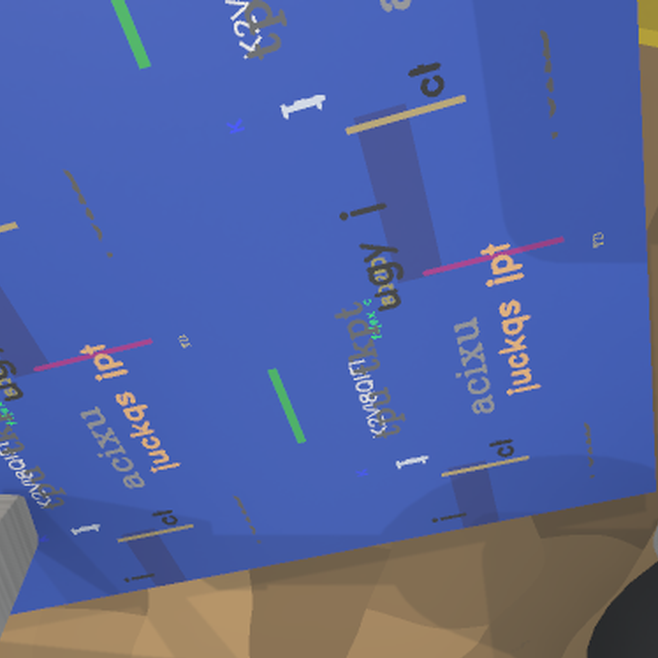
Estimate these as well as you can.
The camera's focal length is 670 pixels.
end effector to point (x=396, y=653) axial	1.5 centimetres
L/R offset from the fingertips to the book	1.0 centimetres to the left
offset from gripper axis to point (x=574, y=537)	4.5 centimetres to the right, 2.1 centimetres down
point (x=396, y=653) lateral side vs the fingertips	Right
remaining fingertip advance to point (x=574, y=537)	1.4 centimetres
